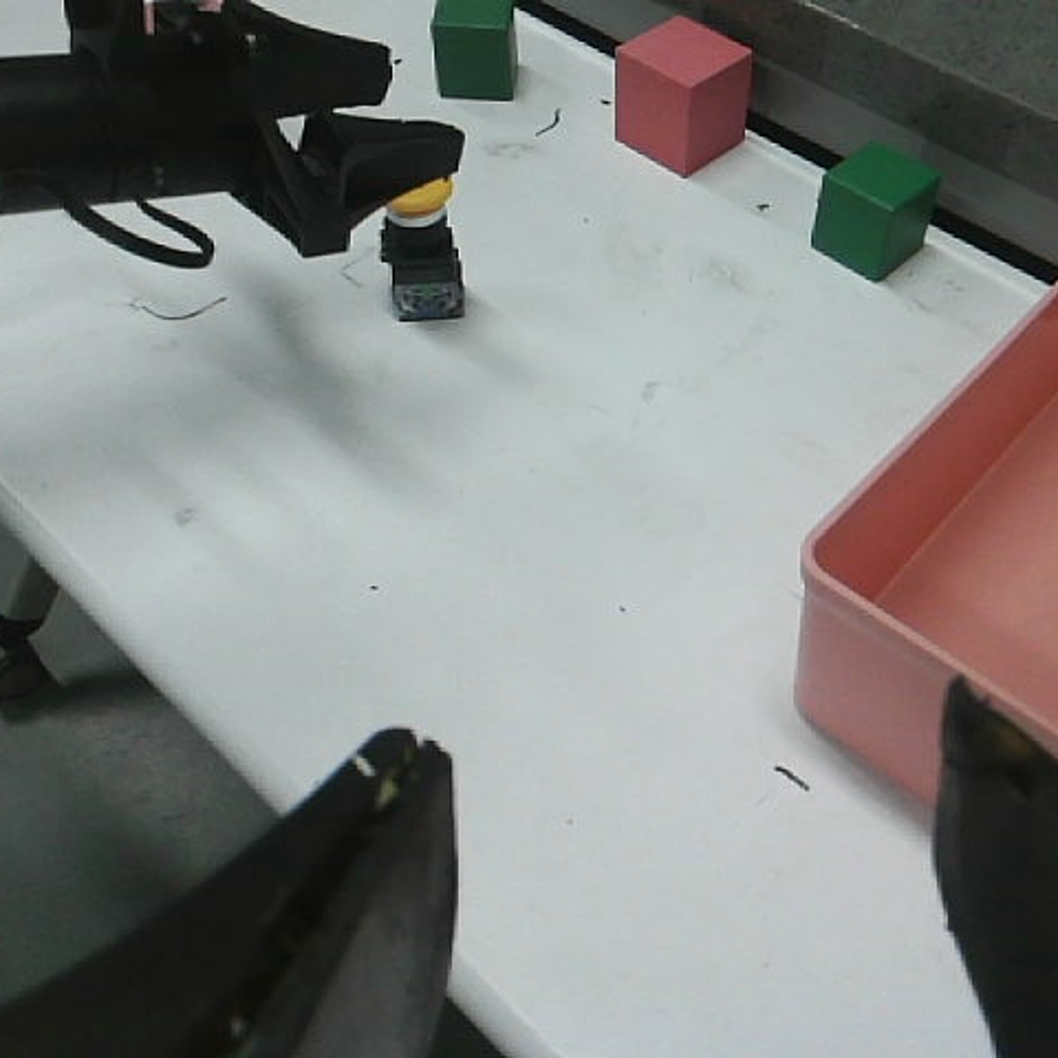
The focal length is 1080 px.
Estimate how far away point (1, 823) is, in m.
1.142
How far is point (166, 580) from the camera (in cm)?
46.4
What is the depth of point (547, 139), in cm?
68.9
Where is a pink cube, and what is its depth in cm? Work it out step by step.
Position in the image: (682, 76)
Endpoints: (619, 94), (748, 99)
Apparent span = √((748 − 619)² + (99 − 94)²) = 129 px
Physical span ≈ 7.9 cm
Distance from the camera = focal length × physical span / apparent span = 1080 × 7.9 / 129 = 66.1 cm
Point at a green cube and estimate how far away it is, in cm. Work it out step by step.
Position in the image: (878, 197)
Endpoints: (847, 262), (902, 152)
Apparent span = √((902 − 847)² + (262 − 152)²) = 123 px
Physical span ≈ 6.6 cm
Distance from the camera = focal length × physical span / apparent span = 1080 × 6.6 / 123 = 58.0 cm
